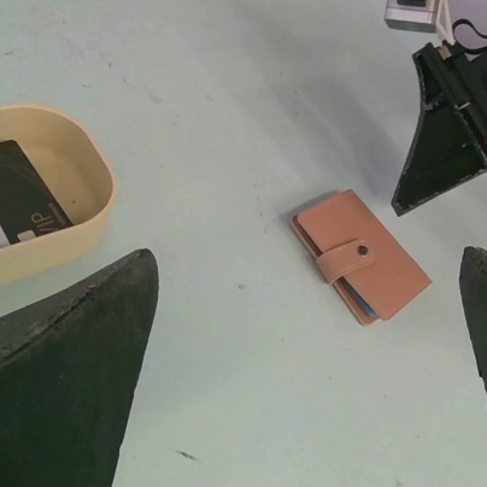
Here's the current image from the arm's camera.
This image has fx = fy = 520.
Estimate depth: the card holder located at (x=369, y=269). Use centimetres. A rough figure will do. Approximately 40 centimetres
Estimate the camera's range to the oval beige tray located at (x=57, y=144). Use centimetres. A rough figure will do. Approximately 35 centimetres
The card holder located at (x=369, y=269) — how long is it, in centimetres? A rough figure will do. Approximately 10 centimetres
